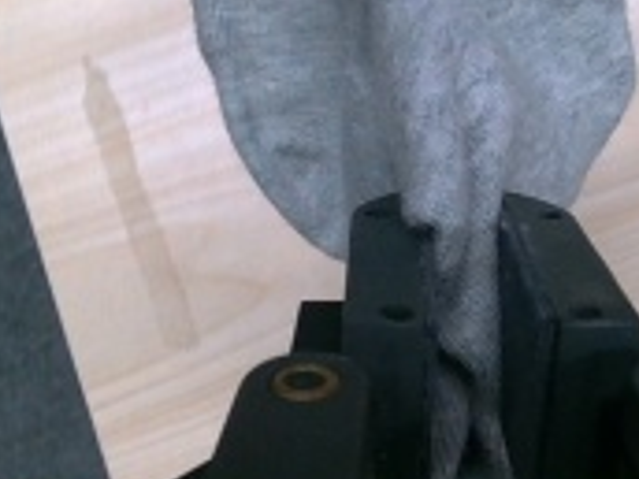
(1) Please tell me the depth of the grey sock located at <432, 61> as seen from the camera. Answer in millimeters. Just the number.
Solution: 117
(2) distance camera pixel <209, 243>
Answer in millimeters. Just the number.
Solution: 233
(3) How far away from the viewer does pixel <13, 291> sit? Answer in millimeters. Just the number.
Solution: 923
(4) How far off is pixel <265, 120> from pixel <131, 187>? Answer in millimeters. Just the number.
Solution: 93
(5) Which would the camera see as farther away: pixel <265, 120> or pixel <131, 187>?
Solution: pixel <131, 187>
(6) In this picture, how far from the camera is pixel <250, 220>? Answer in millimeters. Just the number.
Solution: 232
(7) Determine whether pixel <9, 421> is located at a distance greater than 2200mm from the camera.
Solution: no
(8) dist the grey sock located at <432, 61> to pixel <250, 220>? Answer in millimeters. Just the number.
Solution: 122
